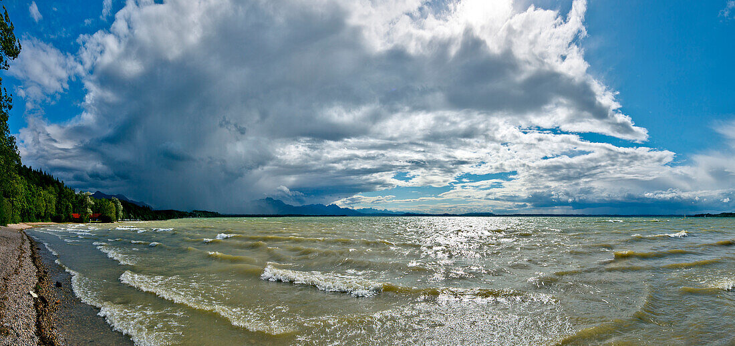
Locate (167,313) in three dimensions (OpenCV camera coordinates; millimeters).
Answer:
(-6770, 4758, 9875)

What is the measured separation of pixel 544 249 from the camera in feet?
78.3

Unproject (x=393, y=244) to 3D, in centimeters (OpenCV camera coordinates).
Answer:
(241, 672, 2731)

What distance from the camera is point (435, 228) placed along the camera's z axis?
61.8 m

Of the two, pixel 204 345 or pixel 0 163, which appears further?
pixel 0 163

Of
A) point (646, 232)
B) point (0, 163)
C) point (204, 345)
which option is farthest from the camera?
point (646, 232)

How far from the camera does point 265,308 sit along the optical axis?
10406 mm

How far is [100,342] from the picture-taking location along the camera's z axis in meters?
7.70

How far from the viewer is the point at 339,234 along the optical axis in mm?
39906

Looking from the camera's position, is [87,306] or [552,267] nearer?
[87,306]

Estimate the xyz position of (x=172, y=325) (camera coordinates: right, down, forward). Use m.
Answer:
(-5.90, 4.62, 8.84)

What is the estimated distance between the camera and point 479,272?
1534cm

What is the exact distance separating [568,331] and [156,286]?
16.1m

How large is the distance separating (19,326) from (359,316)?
9.13 metres

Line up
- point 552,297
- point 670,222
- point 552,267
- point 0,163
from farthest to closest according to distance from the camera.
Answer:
point 670,222 → point 0,163 → point 552,267 → point 552,297

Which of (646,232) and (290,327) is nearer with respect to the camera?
(290,327)

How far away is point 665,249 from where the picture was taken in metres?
23.3

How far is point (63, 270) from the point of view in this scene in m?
16.9

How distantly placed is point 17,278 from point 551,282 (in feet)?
78.0

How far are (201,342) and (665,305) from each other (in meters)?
15.2

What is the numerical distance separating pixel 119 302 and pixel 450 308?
478 inches

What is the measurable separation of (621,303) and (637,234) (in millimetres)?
33562

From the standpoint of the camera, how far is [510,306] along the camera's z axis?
10.1 m
